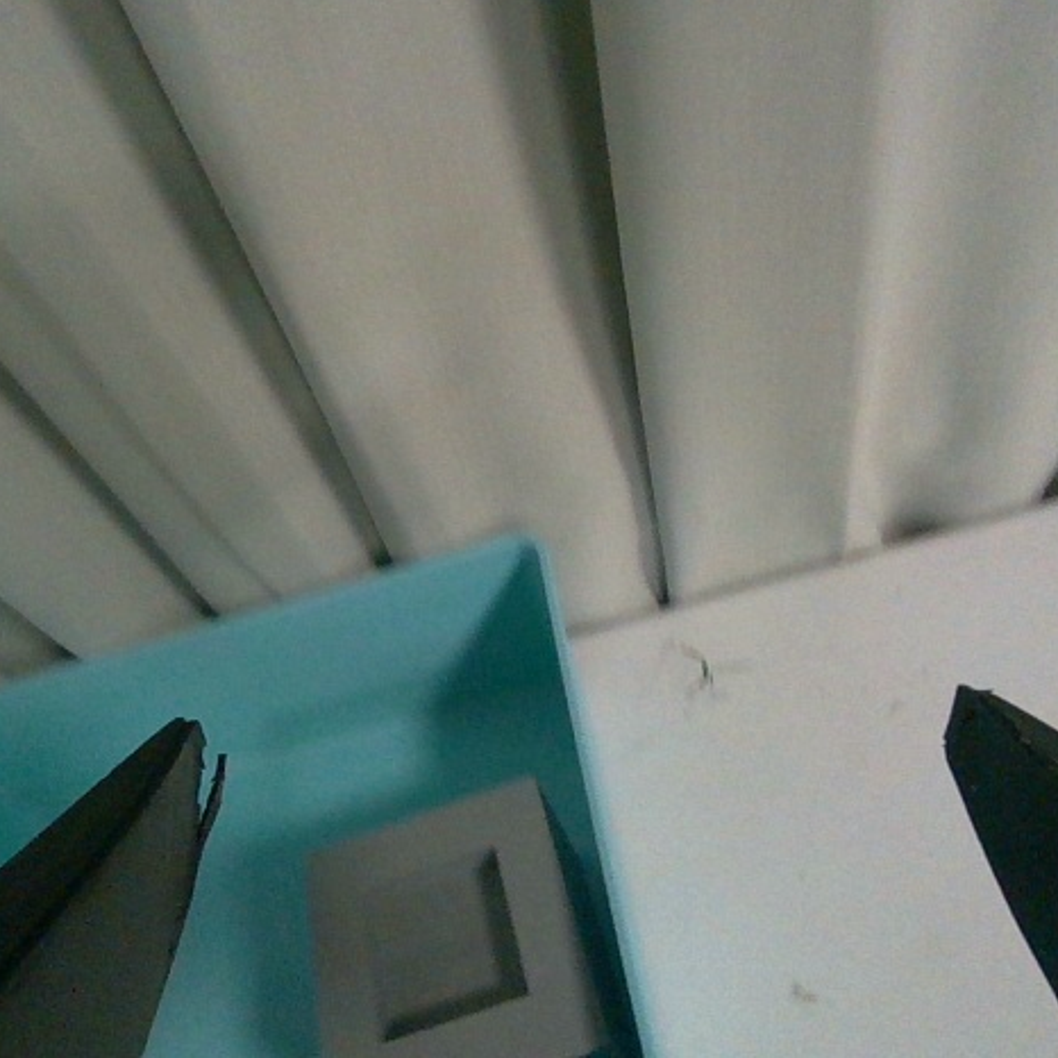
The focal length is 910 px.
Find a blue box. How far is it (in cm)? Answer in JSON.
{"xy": [366, 704], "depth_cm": 43.9}
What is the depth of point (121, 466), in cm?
32.2
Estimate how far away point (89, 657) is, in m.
0.403
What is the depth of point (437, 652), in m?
0.414
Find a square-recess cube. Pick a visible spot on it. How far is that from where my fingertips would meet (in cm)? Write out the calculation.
Where the fingertips would meet: at (537, 727), depth: about 10.0 cm
Square-recess cube: at (448, 943), depth: about 29.8 cm
Forward = object depth - fingertip depth = 29.8 - 10.0 = 19.8 cm
Right of the fingertips: about -1.4 cm
Down from the fingertips: about 11.7 cm
Straight-line distance = sqrt(forward^2 + right^2 + down^2) = sqrt(19.8^2 + (-1.4)^2 + 11.7^2) = 23.0 cm
